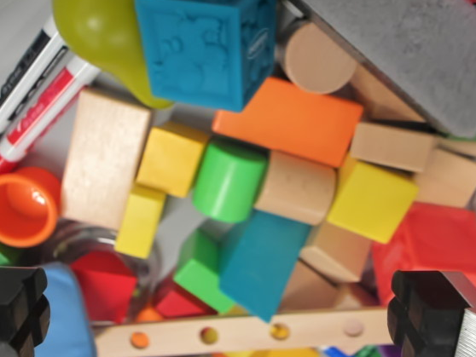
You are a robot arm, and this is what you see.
Q: Would you mind estimating how wide the yellow cube seen at x=176, y=146 is?
A: Roughly 0.036 meters.
Q: What's the z-distance of the red block seen at x=438, y=238 from the camera?
A: About 0.280 meters.
Q: Depth of the yellow cube seen at x=176, y=146 from the viewer?
A: Roughly 0.273 meters.
